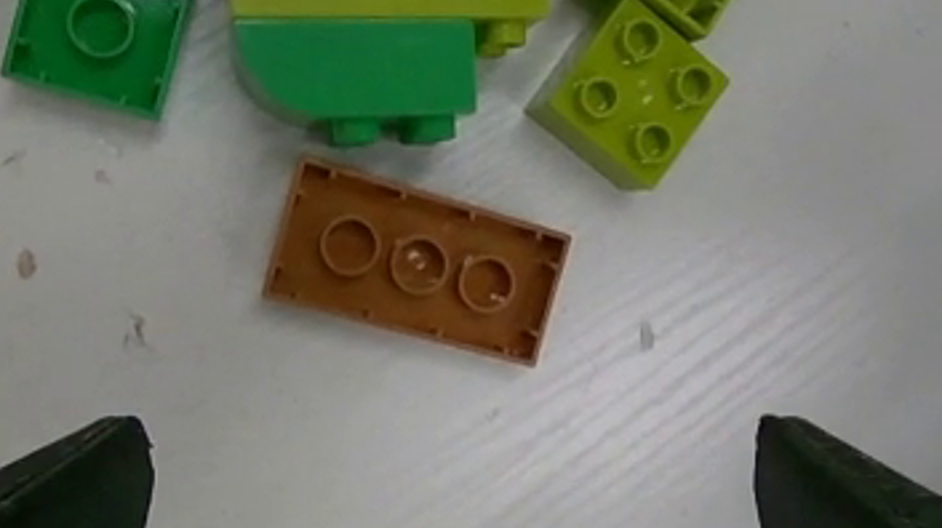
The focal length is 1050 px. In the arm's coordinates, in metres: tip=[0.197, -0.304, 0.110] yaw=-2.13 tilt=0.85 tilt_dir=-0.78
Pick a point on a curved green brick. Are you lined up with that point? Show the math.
Curved green brick: at (356, 78)
Spot straight below the gripper: (362, 368)
Offset right in the image ≈ -0.004 m
Offset up in the image ≈ 0.061 m
Image right, in the arm's axes = (cos(yaw), sin(yaw)) = (cos(-2.13), sin(-2.13)) = (-0.531, -0.848)
Image up, in the arm's axes = (-sin(yaw), cos(yaw)) = (0.848, -0.531)
Move = offset right · image right + offset up · image up = -0.004 · (-0.531, -0.848) + 0.061 · (0.848, -0.531) = (0.054, -0.029) m
Target = tip + move = (0.197, -0.304) + (0.054, -0.029) = (0.251, -0.333) m
Distance to move = √(0.054² + (-0.029)²) = 0.061 m
Lined up (within 0.02 m)? 0.061 ≥ 0.02, so no
